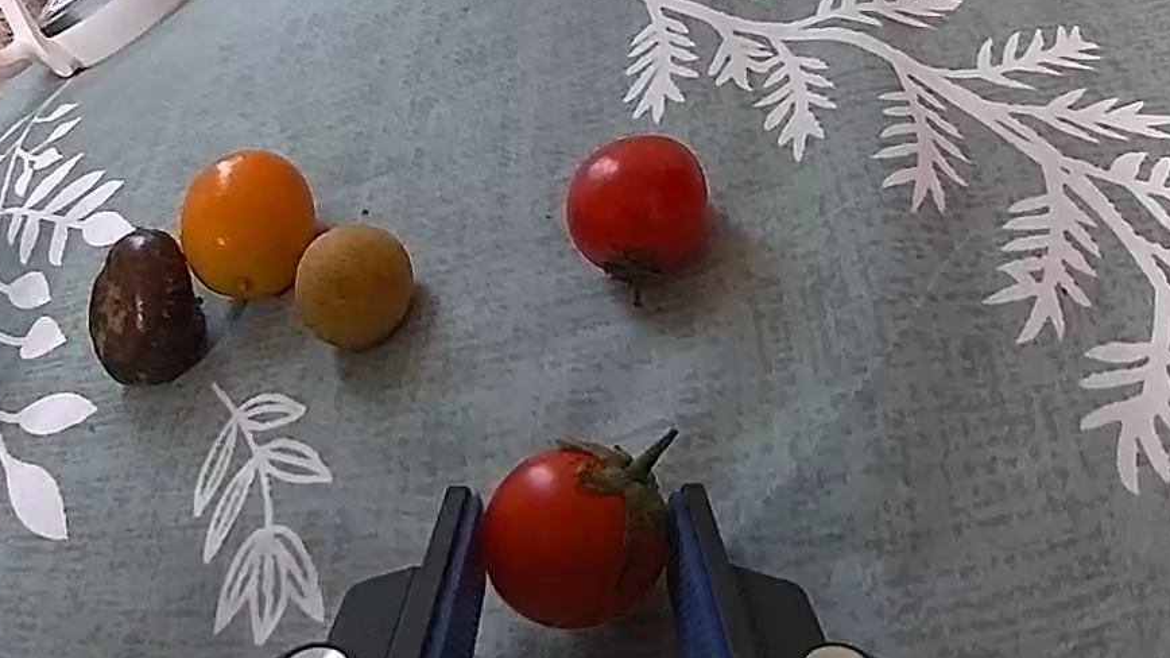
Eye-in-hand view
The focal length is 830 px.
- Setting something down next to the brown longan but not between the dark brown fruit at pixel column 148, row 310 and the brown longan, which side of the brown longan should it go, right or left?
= right
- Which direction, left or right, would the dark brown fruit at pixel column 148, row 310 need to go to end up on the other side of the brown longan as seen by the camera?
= right
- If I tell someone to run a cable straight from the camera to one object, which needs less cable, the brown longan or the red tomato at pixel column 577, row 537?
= the red tomato
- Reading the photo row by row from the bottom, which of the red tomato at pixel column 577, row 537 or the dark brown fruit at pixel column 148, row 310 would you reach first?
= the red tomato
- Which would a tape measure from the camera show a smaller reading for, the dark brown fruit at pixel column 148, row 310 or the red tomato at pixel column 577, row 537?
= the red tomato
